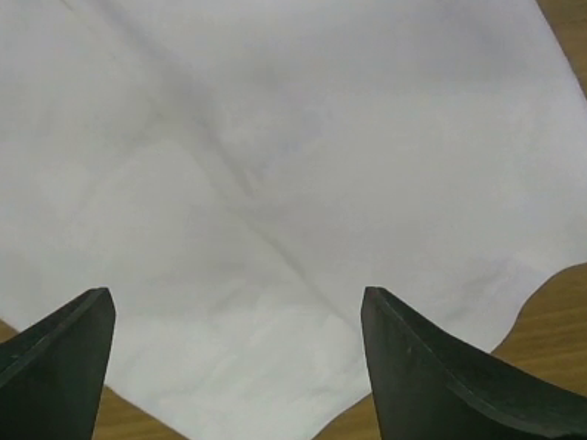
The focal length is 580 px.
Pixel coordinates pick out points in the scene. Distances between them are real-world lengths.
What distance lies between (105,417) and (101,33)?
0.192m

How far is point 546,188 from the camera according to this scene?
251mm

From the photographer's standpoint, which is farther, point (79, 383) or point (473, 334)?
point (473, 334)

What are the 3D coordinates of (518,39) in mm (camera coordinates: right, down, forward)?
(82, -67, 219)

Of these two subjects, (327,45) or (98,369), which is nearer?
(98,369)

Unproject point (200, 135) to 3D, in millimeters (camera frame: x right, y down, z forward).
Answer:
(-36, -33, 222)

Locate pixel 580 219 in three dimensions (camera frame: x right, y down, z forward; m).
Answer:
(0.125, 0.000, 0.260)

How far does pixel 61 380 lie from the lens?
11.0cm

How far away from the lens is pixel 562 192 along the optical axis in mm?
252

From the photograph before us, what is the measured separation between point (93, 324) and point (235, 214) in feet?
0.378

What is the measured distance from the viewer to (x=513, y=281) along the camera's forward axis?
10.77 inches

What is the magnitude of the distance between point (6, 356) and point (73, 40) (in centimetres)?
13.6

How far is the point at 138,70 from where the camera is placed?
0.207 m

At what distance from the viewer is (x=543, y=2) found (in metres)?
0.214

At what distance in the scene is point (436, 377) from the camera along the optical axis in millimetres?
91

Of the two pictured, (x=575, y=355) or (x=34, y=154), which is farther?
(x=575, y=355)

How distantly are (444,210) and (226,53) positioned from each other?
113 millimetres

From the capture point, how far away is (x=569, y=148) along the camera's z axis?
0.242 m

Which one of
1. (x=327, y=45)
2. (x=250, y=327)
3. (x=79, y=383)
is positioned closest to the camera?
(x=79, y=383)

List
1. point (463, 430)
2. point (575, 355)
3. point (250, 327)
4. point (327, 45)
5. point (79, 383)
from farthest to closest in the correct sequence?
1. point (575, 355)
2. point (250, 327)
3. point (327, 45)
4. point (79, 383)
5. point (463, 430)

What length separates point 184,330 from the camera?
26.7cm

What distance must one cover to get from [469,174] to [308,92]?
0.077 meters

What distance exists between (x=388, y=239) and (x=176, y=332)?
106 mm
